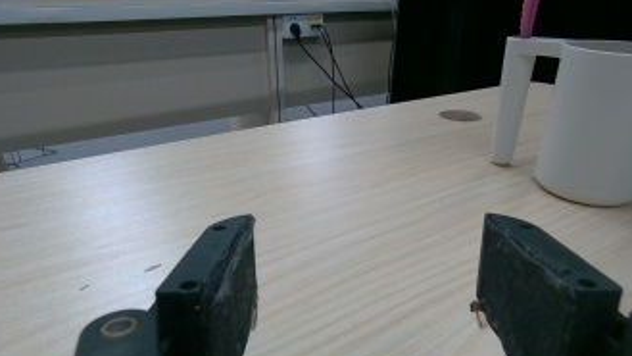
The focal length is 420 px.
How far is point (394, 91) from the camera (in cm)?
144.4
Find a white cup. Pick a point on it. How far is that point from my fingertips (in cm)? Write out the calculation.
Where the fingertips would meet: at (371, 241), depth ≈ 11.4 cm
White cup: at (611, 118), depth ≈ 25.1 cm
Ahead = object depth - fingertip depth = 25.1 - 11.4 = 13.7 cm
Right of the fingertips ≈ 15.8 cm
Down from the fingertips ≈ -6.5 cm
Distance = sqrt(ahead^2 + right^2 + down^2) = sqrt(13.7^2 + 15.8^2 + (-6.5)^2) = 21.9 cm
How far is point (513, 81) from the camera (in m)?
0.309
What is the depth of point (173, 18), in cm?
129.0
